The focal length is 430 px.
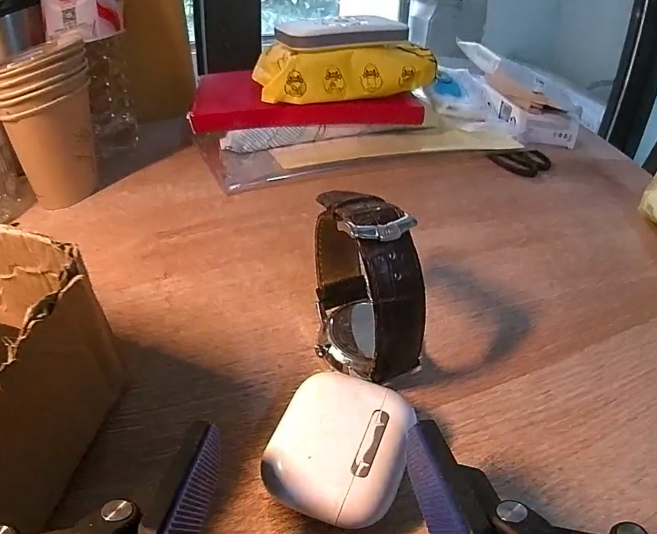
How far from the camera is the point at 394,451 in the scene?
123 millimetres

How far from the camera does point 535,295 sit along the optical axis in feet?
0.683

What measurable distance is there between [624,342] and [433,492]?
16.6 cm

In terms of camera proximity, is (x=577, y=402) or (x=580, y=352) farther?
(x=580, y=352)

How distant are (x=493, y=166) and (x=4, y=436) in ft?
1.128

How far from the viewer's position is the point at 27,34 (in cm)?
23.6

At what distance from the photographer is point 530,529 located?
0.212 ft

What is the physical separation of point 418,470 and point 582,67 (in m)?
2.370

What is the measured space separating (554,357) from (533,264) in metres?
0.067

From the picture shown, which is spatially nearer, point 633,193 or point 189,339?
point 189,339

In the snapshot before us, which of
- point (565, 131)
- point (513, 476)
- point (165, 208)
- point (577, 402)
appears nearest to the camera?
point (513, 476)

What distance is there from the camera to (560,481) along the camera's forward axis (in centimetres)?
13.1

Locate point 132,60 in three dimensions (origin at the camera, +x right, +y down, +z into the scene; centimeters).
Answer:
(-16.5, -18.3, 30.8)

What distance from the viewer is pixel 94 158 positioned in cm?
27.0

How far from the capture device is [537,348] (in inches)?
7.15

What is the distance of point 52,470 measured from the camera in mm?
109

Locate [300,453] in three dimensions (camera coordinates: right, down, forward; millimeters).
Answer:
(-9, 57, 122)

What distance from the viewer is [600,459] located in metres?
0.137

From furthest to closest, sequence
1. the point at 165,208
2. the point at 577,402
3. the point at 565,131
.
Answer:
the point at 565,131
the point at 165,208
the point at 577,402

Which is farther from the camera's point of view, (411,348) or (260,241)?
(260,241)

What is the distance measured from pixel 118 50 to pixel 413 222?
28.0 centimetres

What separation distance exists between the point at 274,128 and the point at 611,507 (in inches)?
12.20

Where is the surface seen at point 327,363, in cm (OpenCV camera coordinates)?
(0.0, 3.9, 17.1)
